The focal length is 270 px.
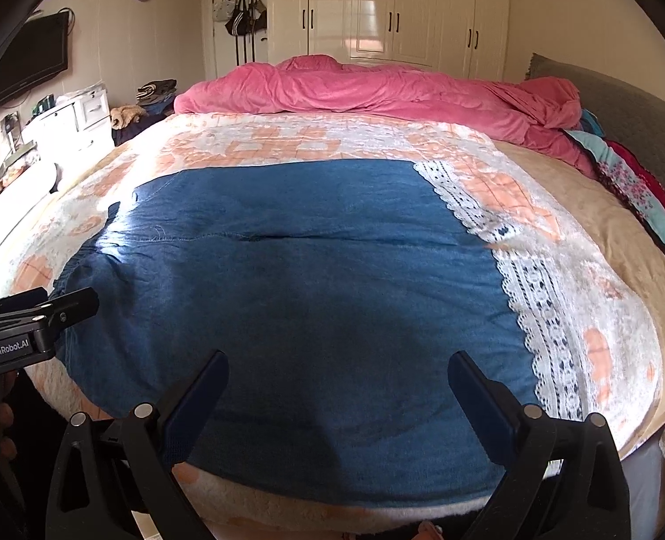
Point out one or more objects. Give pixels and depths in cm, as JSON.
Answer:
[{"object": "denim pants", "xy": [297, 297], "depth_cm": 19.0}, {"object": "heaped pink duvet", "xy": [385, 94], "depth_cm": 69.1}]

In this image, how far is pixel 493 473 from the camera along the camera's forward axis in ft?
0.329

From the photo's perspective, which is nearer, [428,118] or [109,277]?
[109,277]

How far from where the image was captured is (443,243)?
0.775ft

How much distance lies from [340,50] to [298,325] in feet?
9.223

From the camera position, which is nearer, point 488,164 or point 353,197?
point 353,197

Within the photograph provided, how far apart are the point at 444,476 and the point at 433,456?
0.048ft

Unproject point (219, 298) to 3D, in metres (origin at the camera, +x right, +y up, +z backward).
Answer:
(-0.084, -0.021, -0.188)

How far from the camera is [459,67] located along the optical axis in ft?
6.237

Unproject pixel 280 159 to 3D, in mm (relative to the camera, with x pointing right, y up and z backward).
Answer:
(-85, 180, -410)

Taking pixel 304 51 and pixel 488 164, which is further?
pixel 304 51

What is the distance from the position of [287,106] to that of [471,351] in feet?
2.736

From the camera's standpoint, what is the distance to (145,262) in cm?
21.4

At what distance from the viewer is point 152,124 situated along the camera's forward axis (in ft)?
4.410

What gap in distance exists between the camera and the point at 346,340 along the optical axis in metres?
0.165

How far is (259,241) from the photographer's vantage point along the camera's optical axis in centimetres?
23.2

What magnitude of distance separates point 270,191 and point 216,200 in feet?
0.216

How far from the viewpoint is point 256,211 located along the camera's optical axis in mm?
270
